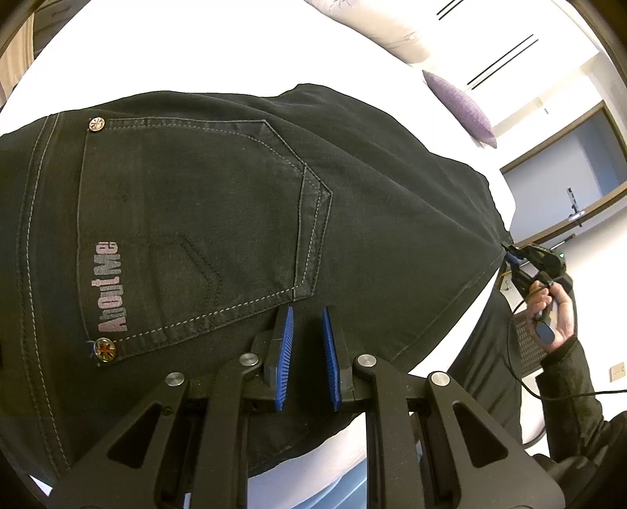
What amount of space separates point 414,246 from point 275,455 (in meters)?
0.181

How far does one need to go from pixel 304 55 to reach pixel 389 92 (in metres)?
0.207

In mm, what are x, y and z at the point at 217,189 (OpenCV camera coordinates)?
(-53, -39, 130)

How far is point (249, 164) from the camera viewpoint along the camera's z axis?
0.480ft

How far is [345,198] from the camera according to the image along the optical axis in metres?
0.172

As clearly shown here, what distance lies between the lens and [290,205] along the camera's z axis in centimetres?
15.1

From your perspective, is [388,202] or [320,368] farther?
[388,202]

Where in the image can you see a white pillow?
[384,27]

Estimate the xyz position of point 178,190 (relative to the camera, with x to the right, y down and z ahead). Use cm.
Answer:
(-7.2, -3.7, 11.8)

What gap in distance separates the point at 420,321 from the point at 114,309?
19.4cm

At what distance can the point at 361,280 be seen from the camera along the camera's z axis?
156 mm

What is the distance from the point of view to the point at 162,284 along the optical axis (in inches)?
3.97

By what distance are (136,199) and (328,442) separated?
0.179 metres

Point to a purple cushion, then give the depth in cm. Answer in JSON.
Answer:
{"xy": [463, 105], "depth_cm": 70.6}

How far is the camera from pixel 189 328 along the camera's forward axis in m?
0.101

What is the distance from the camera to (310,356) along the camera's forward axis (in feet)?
0.400

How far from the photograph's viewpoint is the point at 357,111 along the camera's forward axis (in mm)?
236

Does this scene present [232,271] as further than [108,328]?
Yes

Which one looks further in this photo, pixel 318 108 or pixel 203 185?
pixel 318 108

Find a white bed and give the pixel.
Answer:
[156,58]
